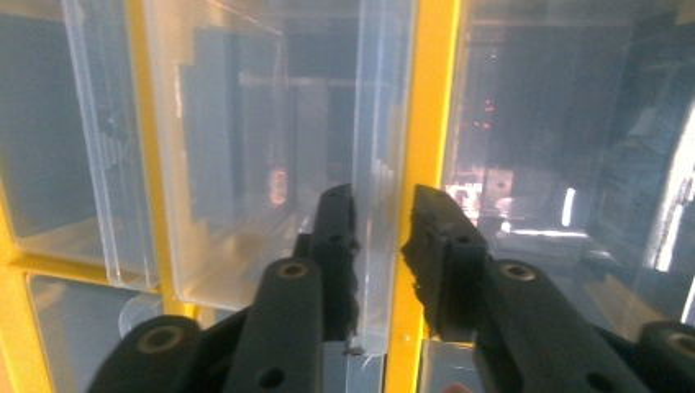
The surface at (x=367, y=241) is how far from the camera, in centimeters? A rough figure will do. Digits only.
10
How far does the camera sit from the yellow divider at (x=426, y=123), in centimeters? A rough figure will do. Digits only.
11
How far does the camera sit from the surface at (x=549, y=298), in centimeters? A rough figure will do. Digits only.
6
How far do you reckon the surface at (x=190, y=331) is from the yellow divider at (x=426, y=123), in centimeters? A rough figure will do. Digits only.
8
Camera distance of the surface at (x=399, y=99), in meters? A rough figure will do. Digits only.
0.10
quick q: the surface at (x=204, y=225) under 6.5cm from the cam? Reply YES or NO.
NO
